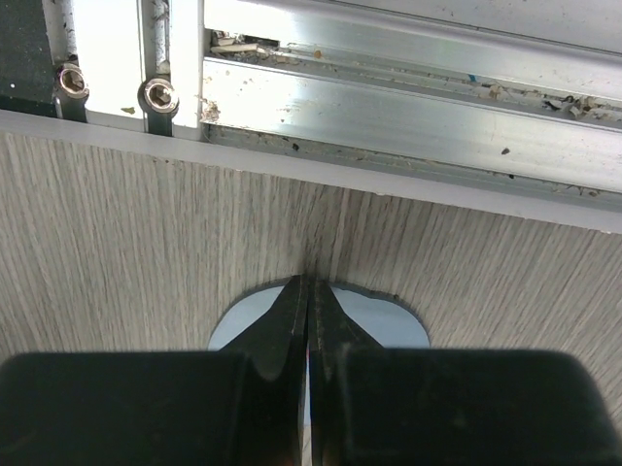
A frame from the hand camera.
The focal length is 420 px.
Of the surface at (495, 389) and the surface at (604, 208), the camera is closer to the surface at (495, 389).
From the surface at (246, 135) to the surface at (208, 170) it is 2.0 centimeters.
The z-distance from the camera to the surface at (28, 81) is 13.6 centimeters.
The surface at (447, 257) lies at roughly 14.5 centimeters from the camera.
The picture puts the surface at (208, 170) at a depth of 13.2 centimeters.
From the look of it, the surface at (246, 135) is 14.3 centimeters from the camera.
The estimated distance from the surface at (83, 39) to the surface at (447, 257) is 13.7 centimeters.
